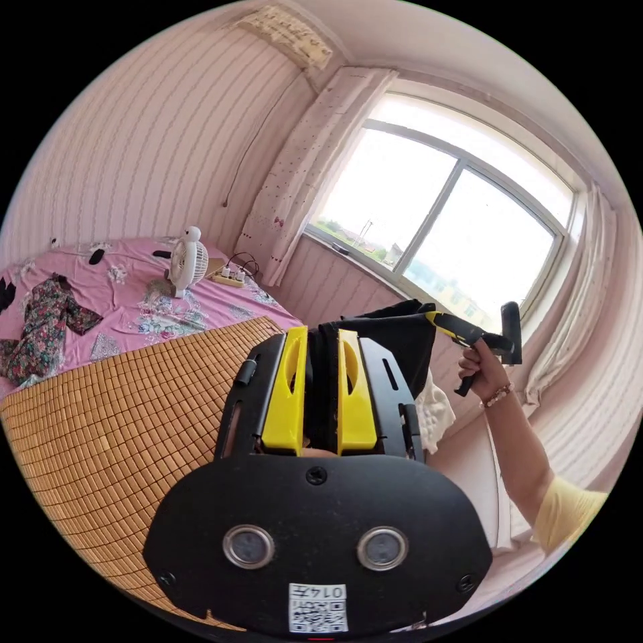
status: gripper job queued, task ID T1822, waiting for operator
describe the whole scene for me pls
A fisheye camera looks over a black and yellow gripper into a bedroom with pink striped walls. On the left is a bed with a pink floral sheet and a tan tiled mat, holding a fan, a power strip and some clothing. On the right, a person's arm holds a second black and yellow gripper device near dark fabric, below a large window.
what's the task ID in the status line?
T1822
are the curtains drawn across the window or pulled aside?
Pulled aside
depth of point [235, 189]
around 1348 mm
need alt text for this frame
Fisheye view of a bedroom with a black and yellow gripper in front of a bed and a bright window.
